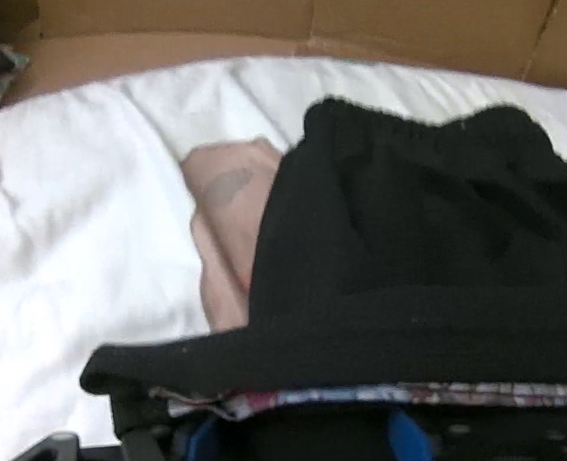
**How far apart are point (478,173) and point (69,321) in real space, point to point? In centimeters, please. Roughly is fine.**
21 centimeters.

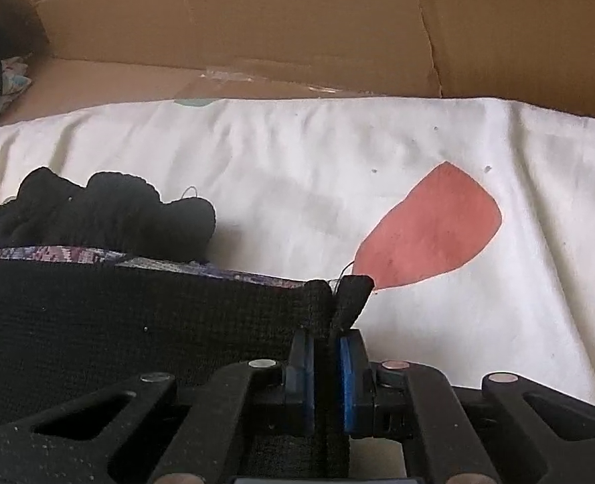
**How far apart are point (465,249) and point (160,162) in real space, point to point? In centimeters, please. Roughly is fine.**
20 centimeters.

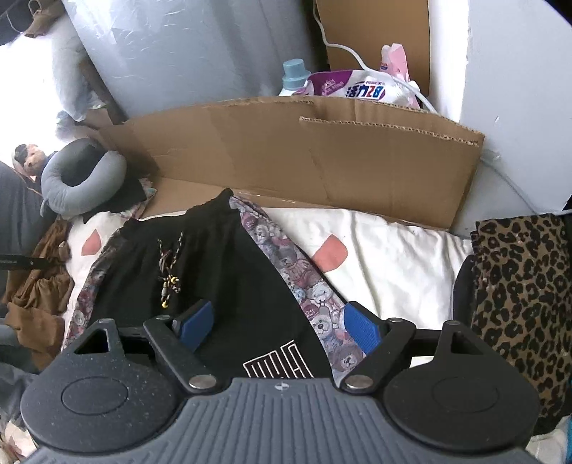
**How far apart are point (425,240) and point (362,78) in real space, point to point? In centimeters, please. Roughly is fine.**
27 centimeters.

